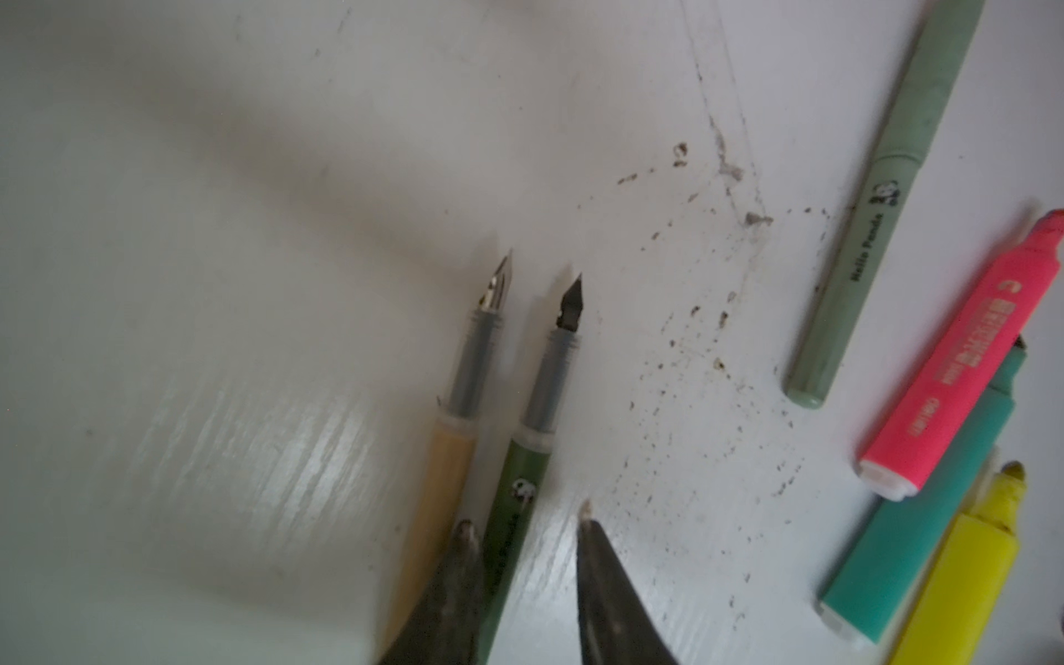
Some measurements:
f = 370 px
Planning a pinch grasp on the dark green pen at pixel (533, 439): how wide is it?
Answer: 0.4 inches
